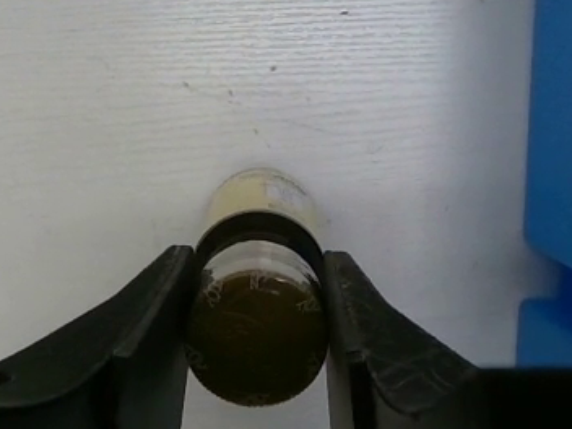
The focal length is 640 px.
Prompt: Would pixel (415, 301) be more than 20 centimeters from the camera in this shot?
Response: yep

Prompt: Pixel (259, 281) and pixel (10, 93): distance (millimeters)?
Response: 191 millimeters

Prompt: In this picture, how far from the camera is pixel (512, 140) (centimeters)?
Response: 26.9 centimeters

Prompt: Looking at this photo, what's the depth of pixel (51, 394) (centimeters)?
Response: 6.6 centimeters

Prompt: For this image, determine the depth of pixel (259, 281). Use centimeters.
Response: 12.6 centimeters

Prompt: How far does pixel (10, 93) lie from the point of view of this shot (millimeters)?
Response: 267 millimeters

